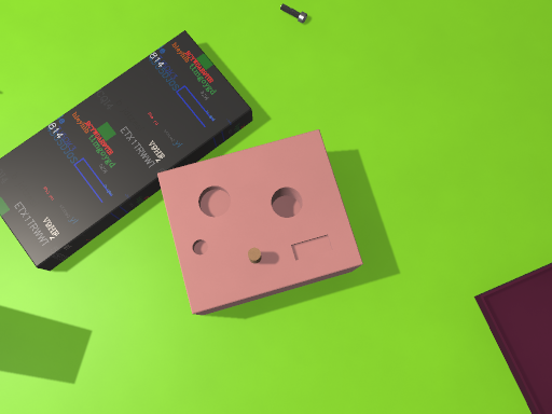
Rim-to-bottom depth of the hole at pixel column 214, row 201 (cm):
0.8
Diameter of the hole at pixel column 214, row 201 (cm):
1.9
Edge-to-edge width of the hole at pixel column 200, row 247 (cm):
0.9
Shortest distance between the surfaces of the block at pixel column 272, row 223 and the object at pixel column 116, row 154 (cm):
0.6
